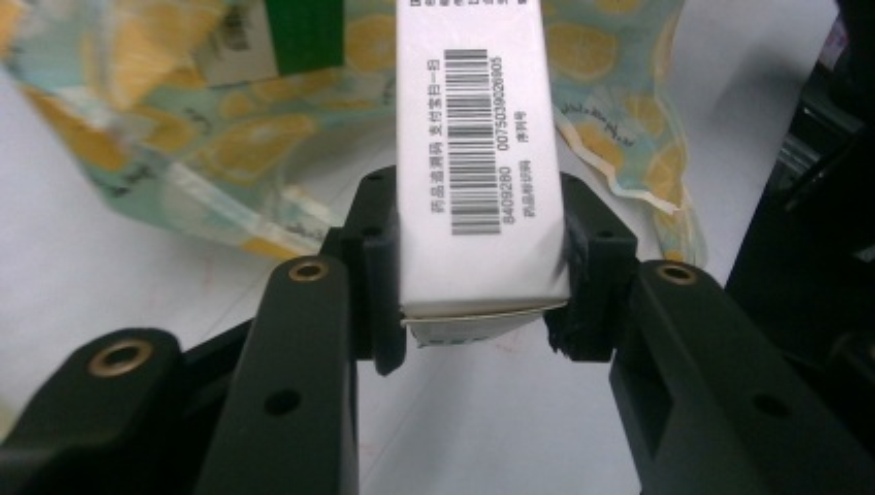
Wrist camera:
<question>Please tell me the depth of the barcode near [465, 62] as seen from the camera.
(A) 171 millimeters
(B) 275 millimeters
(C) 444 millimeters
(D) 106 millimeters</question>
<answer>(D) 106 millimeters</answer>
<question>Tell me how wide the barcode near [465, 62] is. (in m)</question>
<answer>0.010 meters</answer>
